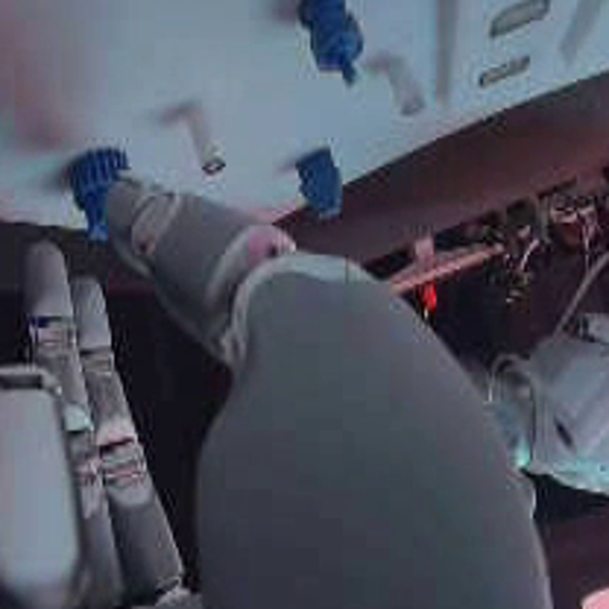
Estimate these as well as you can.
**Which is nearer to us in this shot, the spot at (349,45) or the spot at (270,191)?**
The spot at (349,45).

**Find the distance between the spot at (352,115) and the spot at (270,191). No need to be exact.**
Approx. 3 inches.

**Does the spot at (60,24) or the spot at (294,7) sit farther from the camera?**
The spot at (294,7).

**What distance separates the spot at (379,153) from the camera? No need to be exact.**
Approx. 9 inches.

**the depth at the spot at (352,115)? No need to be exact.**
Approx. 7 inches.

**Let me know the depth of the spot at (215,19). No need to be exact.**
Approx. 4 inches.

